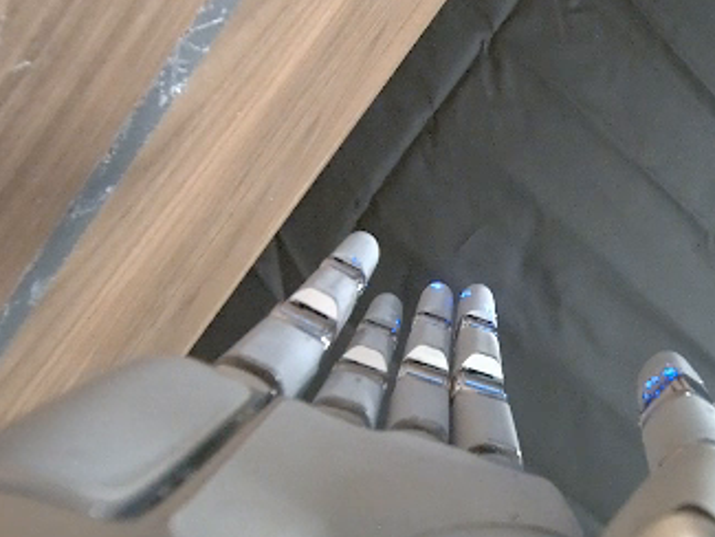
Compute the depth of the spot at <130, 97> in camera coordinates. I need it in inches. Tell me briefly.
The camera depth at the spot at <130, 97> is 9.3 inches.
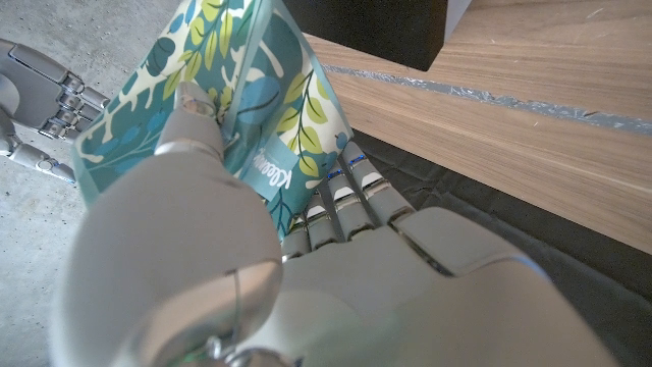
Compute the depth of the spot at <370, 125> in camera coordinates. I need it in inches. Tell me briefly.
The camera depth at the spot at <370, 125> is 24.6 inches.
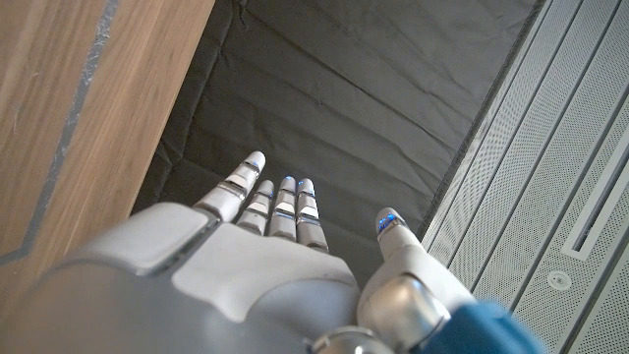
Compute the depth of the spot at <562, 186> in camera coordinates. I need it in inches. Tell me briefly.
The camera depth at the spot at <562, 186> is 41.5 inches.
